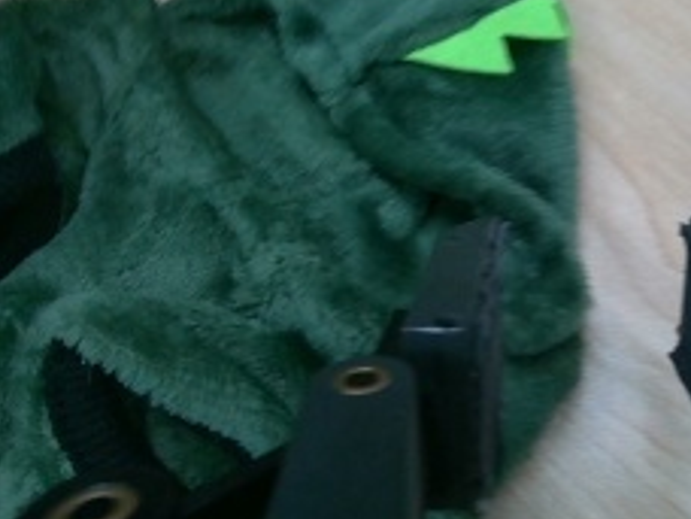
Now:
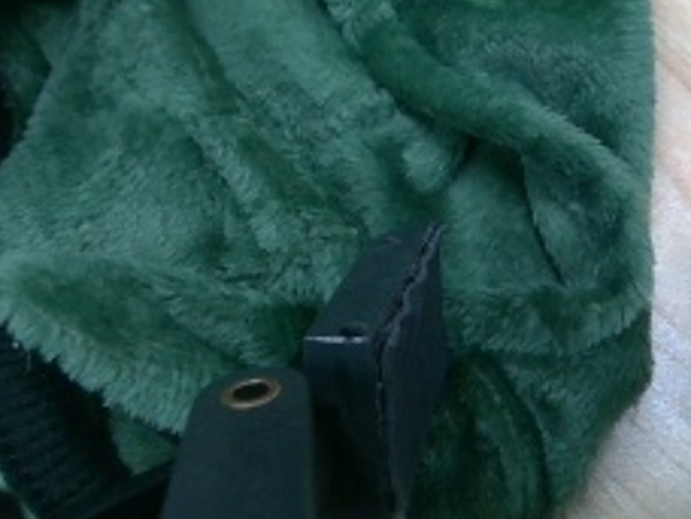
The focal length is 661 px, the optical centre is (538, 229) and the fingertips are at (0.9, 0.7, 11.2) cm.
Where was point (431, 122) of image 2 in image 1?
[401, 185]
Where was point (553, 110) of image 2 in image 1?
[498, 171]
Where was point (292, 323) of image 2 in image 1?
[286, 346]
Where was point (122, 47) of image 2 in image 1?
[145, 132]
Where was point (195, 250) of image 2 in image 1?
[211, 288]
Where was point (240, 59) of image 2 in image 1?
[245, 138]
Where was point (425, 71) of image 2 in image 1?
[397, 144]
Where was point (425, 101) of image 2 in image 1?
[397, 167]
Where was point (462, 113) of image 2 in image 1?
[427, 175]
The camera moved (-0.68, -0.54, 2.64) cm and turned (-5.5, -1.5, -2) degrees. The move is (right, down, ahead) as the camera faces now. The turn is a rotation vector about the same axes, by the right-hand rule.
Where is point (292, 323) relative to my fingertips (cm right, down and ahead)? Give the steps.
Same point in image 1: (286, 346)
Lens distortion: small
Corrected for the turn = (286, 346) rotated by (5.5, 1.5, 2) degrees = (306, 272)
Shift in y = 272 - 323 = -51 px
Pixels from centre = 272 - 229 = 43 px
Depth = (focal length × move down - pixels from centre × move ahead) / shift = (661 × (-0.54) - 43 × 2.64) / (-51) = (-356.94 - 113.52) / (-51) = -470.46 / (-51) = 9.2 cm
Right of the camera = (x - centre x) × depth / focal length = (292 - 538) × 9.2 / 661 = -3.4 cm
Down from the camera = (y - centre y) × depth / focal length = (323 - 229) × 9.2 / 661 = 1.3 cm
Offset = (right, down, depth) - fingertips = (-3.4, 1.3, 9.2) - (0.9, 0.7, 11.2) = (-4.3, 0.6, -2.0) cm
Between the fingers? maybe
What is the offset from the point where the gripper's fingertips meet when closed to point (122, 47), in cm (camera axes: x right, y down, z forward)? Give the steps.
Same point in image 1: (145, 132)
Lens distortion: small
Corrected for the turn = (145, 132) rotated by (5.5, 1.5, 2) degrees = (165, 54)
Shift in x = 165 - 122 = 43 px
Pixels from centre = 165 - 538 = -373 px
Depth = (focal length × move right - pixels from centre × move ahead) / shift = (661 × (-0.68) - (-373) × 2.64) / 43 = (-449.48 - (-984.72)) / 43 = 535.24 / 43 = 12.4 cm
Right of the camera = (x - centre x) × depth / focal length = (122 - 538) × 12.4 / 661 = -7.8 cm
Down from the camera = (y - centre y) × depth / focal length = (47 - 229) × 12.4 / 661 = -3.4 cm
Offset = (right, down, depth) - fingertips = (-7.8, -3.4, 12.4) - (0.9, 0.7, 11.2) = (-8.7, -4.1, 1.2) cm
Between the fingers? no
